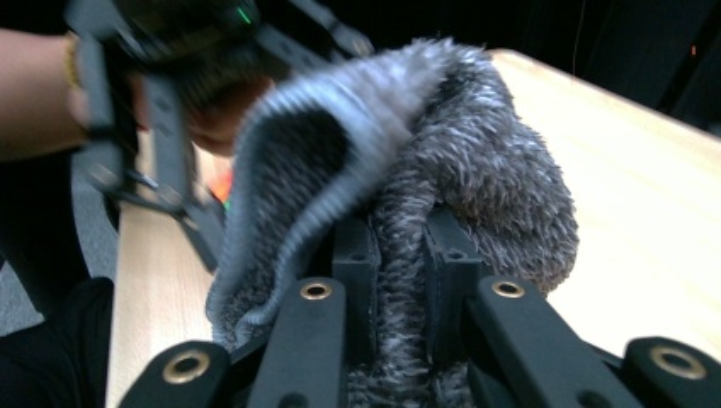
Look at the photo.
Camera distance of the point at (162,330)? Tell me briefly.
22.8 centimetres, roughly.
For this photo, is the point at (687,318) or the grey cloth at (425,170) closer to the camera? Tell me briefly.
Looks like the grey cloth at (425,170).
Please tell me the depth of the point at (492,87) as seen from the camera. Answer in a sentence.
The depth is 9.1 centimetres.
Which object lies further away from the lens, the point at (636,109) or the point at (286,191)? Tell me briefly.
The point at (636,109), by depth.
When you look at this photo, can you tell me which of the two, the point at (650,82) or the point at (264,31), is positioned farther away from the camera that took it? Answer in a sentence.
My answer is the point at (650,82).
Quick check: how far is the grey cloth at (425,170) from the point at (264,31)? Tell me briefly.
Straight line: 9.6 centimetres.
